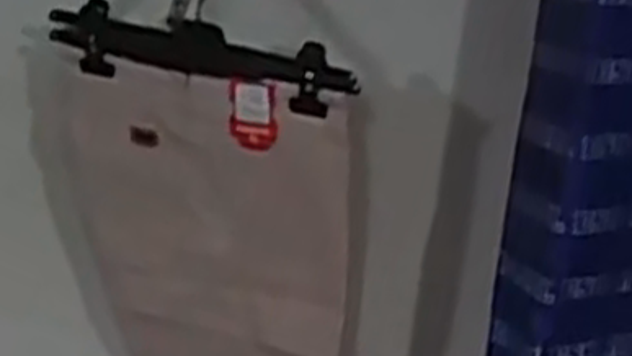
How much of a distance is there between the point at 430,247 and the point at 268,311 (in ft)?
0.677

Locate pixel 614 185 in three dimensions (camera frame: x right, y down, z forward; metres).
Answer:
(0.274, 0.007, 1.158)

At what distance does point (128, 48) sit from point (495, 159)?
38.8cm

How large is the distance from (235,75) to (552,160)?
13.11 inches

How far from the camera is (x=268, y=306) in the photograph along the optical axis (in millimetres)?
1386

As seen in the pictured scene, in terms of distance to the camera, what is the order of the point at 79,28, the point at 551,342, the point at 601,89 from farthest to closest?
the point at 79,28
the point at 551,342
the point at 601,89

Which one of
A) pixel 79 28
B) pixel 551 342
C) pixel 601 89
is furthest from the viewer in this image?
pixel 79 28

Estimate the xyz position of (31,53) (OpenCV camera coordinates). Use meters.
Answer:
(-0.302, -0.133, 1.359)

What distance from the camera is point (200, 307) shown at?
1.409m

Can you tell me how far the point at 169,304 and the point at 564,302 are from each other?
18.02 inches

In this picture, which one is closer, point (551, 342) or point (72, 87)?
point (551, 342)

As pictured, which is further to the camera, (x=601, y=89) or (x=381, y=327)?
(x=381, y=327)

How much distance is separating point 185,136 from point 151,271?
0.172m

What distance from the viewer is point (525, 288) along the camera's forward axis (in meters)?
1.213

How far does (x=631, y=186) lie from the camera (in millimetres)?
1166

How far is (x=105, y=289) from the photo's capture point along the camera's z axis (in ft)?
4.740

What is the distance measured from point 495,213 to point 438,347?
202 millimetres

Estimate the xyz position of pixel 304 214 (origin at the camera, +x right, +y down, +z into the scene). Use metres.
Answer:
(-0.012, 0.039, 1.328)

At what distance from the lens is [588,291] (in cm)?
119.9

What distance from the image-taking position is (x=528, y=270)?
122.5 centimetres

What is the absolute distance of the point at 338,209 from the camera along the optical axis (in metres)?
1.320

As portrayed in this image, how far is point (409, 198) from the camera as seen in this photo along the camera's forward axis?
132.3cm

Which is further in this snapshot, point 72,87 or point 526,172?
point 72,87
